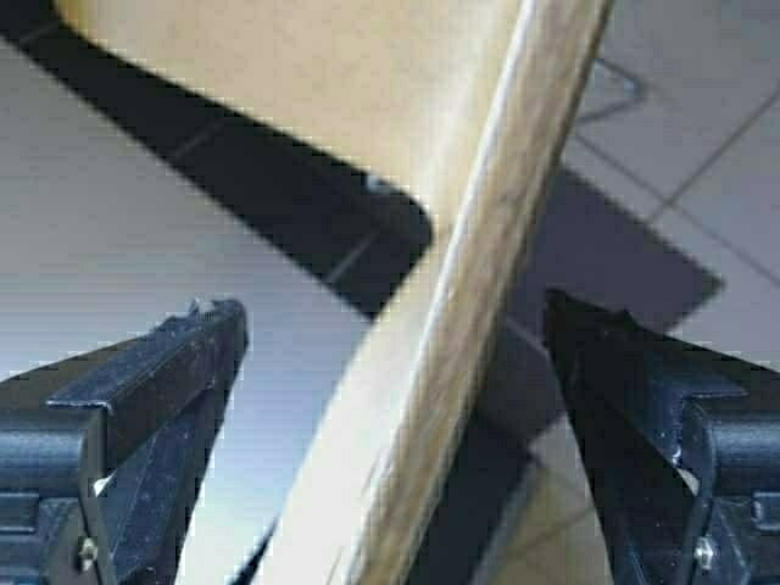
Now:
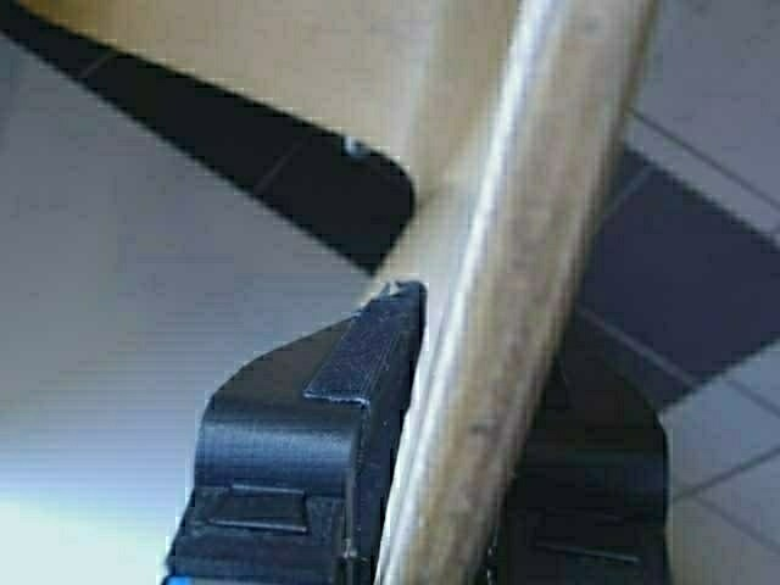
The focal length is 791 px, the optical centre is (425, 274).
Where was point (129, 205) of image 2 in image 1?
[179, 261]
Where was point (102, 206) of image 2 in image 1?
[154, 261]
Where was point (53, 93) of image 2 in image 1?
[116, 154]
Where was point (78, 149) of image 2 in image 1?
[136, 206]
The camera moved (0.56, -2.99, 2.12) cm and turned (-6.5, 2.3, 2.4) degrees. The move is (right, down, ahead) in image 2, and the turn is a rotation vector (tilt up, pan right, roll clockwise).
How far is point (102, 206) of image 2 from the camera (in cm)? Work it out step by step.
In image 1: (154, 261)
Lens distortion: small
Without the rotation = (154, 261) rotated by (6.5, -2.3, -2.4) degrees = (114, 182)
Disparity in y = 182 - 206 = -24 px
Pixels from centre = 182 - 274 = -92 px
Depth = (focal length × move down - pixels from centre × move ahead) / disparity = (791 × (-2.99) - (-92) × 2.12) / (-24) = (-2365.09 - (-195.04)) / (-24) = -2170.05 / (-24) = 90.4 cm
